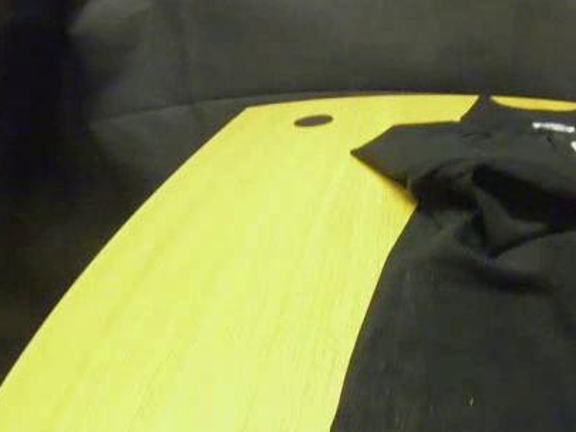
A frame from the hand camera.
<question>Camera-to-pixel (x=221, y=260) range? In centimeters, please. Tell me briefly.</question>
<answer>Somewhere near 31.5 centimeters.</answer>
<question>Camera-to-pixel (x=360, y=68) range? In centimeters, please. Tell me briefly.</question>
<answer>Somewhere near 81.5 centimeters.</answer>
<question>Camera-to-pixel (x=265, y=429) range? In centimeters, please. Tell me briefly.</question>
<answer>Somewhere near 17.6 centimeters.</answer>
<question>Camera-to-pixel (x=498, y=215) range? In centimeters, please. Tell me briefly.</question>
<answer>Somewhere near 24.9 centimeters.</answer>
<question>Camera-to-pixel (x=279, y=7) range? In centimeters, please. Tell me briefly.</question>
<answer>Somewhere near 79.0 centimeters.</answer>
